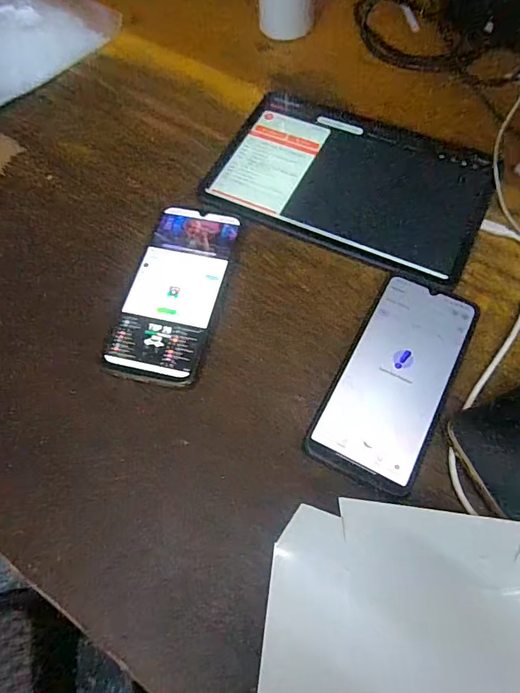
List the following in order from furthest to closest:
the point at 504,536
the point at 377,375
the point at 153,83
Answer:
the point at 153,83 → the point at 377,375 → the point at 504,536

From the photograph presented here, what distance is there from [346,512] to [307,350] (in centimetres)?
13.1

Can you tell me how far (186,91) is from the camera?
1.612ft

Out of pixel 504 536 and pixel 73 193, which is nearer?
pixel 504 536

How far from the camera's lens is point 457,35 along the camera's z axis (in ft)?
1.676

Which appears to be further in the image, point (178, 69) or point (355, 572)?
point (178, 69)

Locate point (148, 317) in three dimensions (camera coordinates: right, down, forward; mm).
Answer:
(-90, -23, 366)

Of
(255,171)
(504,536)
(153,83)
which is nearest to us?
(504,536)

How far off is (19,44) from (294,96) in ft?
1.038

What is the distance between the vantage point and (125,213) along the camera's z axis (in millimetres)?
436

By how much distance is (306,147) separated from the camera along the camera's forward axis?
44.6 cm

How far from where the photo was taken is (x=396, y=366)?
341 millimetres

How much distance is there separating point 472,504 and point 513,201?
28.4 cm

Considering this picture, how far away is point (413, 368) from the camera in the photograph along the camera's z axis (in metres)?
0.339

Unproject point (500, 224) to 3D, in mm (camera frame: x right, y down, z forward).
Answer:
(213, -108, 401)

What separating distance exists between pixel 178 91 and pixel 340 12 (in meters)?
0.228

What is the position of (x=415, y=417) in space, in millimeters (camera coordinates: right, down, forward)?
(111, 50, 323)

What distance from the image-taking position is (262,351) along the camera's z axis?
364 millimetres

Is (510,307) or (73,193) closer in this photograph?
(510,307)

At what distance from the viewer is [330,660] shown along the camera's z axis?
0.259 metres

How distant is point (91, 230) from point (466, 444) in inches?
14.55

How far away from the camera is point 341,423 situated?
12.71 inches

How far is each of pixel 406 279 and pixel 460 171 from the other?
5.44 inches
